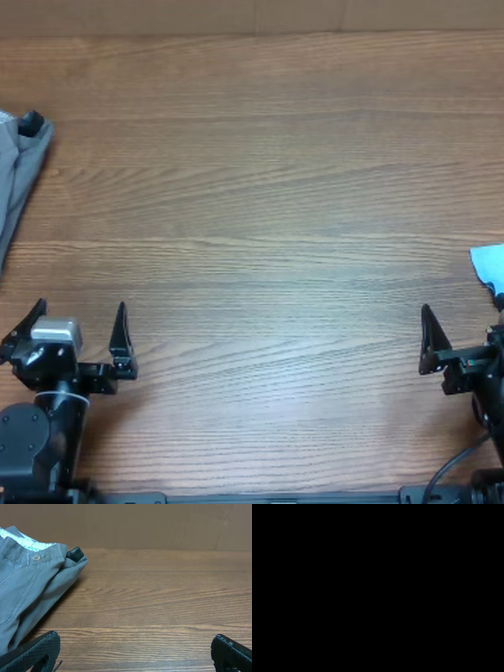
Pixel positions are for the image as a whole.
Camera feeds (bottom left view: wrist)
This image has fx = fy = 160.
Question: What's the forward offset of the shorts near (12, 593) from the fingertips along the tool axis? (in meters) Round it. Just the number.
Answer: 0.13

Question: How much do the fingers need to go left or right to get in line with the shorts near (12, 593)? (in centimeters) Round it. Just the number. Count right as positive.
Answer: -18

